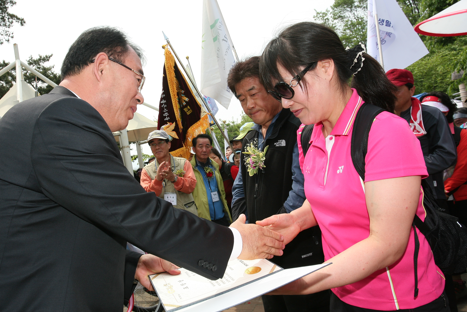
I'd like the real length of the black sunglasses, please. 12.8 centimetres.
